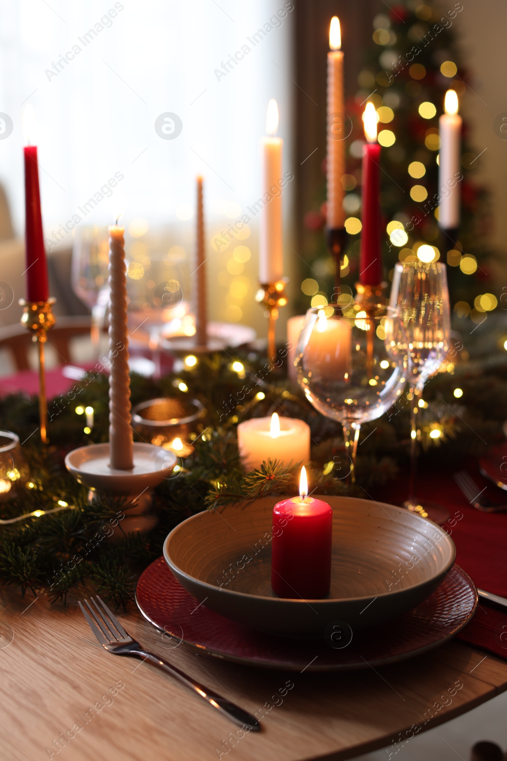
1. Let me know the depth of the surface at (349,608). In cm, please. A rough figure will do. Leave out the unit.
79
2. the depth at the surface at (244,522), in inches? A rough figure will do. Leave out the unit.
37
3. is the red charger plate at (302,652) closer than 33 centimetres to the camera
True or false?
false
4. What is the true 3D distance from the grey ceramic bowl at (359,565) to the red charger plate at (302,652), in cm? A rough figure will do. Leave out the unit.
12
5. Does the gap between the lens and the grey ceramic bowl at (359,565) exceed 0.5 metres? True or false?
true
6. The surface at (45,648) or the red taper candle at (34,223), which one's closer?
surface at (45,648)
